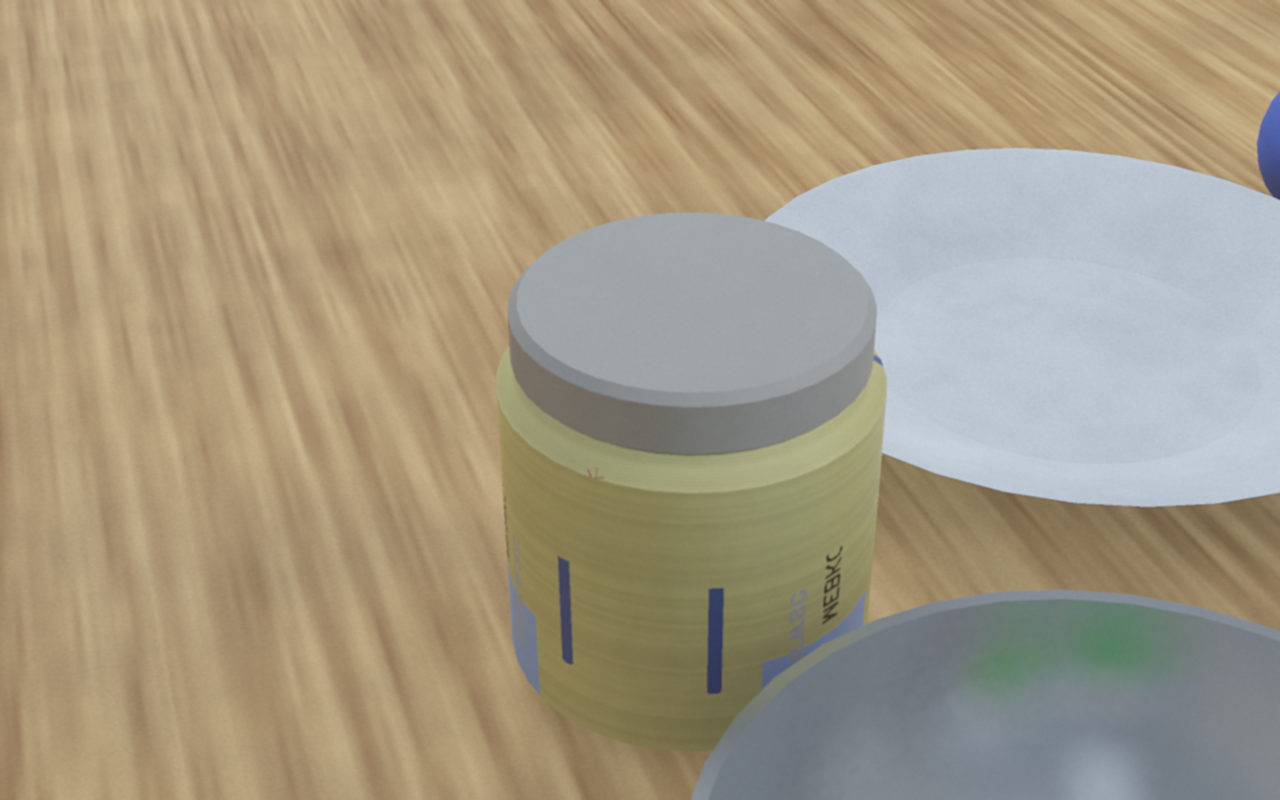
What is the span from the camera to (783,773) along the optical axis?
0.340 metres

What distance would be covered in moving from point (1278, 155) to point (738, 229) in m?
0.259

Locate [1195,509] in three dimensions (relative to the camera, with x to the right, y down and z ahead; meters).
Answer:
(0.146, 0.029, 0.460)

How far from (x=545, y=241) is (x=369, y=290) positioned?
0.063 m

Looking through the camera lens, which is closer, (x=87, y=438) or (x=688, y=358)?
(x=688, y=358)

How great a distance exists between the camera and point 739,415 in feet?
1.103

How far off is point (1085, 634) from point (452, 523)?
0.561ft

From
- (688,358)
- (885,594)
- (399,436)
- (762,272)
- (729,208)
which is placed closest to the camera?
(688,358)

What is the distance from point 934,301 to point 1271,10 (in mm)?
304

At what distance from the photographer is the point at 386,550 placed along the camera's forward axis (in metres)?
0.449

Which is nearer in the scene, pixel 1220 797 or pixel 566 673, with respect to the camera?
pixel 1220 797

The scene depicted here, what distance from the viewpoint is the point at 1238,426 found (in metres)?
0.484

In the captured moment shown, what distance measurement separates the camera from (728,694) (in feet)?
1.221

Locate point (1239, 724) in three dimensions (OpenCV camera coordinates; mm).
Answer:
(122, 66, 356)

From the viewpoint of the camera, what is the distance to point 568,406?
345mm

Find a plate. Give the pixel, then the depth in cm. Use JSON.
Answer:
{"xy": [1068, 321], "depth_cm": 53.1}

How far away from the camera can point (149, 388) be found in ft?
1.679

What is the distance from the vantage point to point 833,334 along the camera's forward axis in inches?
13.83
